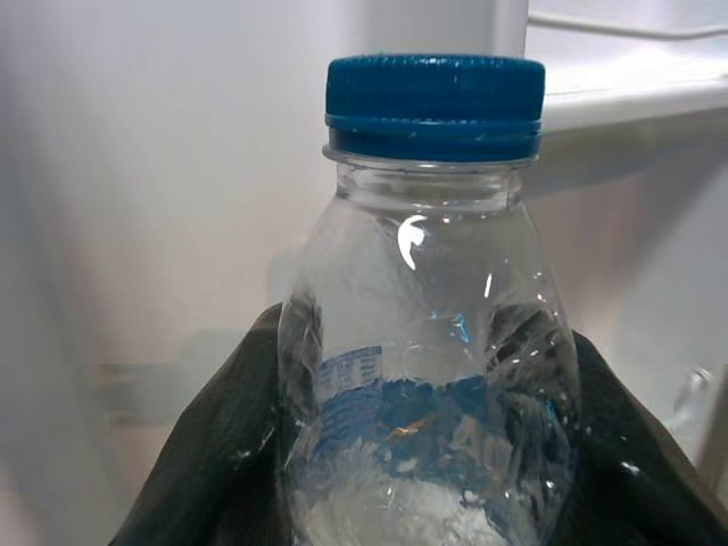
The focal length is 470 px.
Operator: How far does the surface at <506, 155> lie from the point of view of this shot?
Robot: approx. 6.7 centimetres
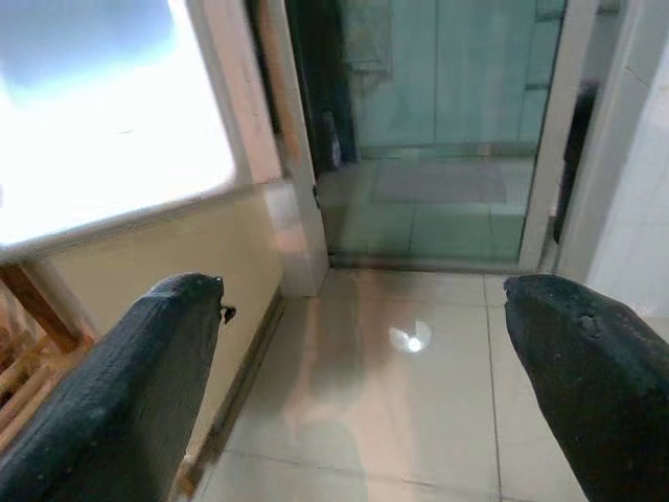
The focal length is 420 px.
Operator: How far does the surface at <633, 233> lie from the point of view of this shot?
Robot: approx. 85.0 centimetres
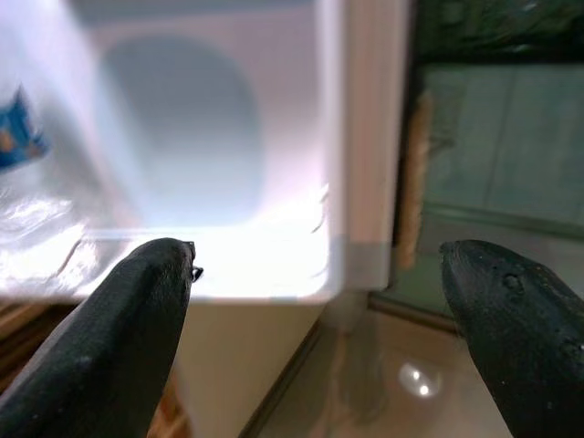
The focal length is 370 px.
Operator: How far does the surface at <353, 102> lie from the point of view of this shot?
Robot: approx. 20.8 centimetres
